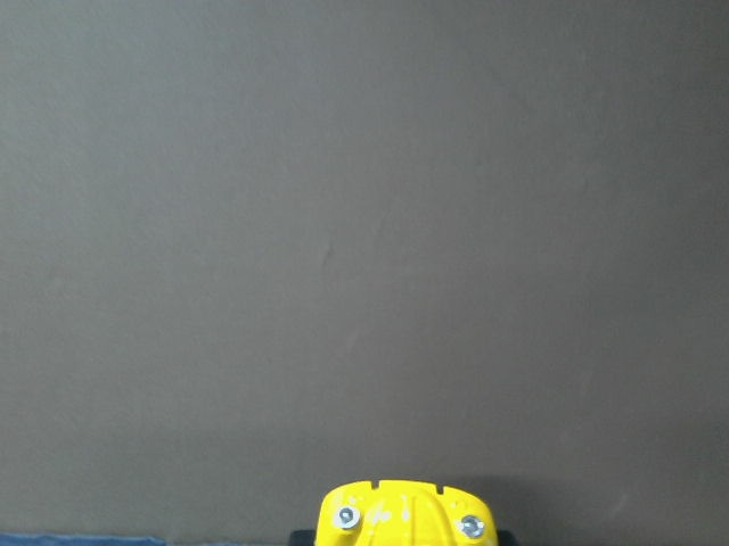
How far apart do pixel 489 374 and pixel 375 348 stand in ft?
0.13

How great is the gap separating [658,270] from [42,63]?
215mm

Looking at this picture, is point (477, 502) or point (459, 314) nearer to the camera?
point (477, 502)

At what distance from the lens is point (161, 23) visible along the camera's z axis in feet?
0.57

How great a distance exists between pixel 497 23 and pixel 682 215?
8.5cm

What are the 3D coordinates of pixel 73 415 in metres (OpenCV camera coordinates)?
(-0.102, 0.049, 0.185)

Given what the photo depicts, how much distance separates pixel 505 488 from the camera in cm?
17.6

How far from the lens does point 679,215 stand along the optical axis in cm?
16.8

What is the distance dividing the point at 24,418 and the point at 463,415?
0.15 metres

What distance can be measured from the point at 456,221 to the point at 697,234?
7.7cm

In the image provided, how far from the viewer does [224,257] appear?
178 mm

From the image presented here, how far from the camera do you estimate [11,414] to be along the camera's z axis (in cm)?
18.6

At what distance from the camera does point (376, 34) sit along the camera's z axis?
17.1cm

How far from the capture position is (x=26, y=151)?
181mm

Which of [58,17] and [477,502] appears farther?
[58,17]

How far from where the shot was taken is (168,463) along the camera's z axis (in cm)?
18.3

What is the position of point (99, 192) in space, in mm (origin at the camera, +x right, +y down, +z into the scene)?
(-90, -28, 180)

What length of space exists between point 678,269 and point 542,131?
62 millimetres

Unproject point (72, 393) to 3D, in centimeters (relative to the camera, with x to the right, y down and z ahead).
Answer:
(-10.2, 4.1, 18.4)

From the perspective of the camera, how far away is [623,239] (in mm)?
170
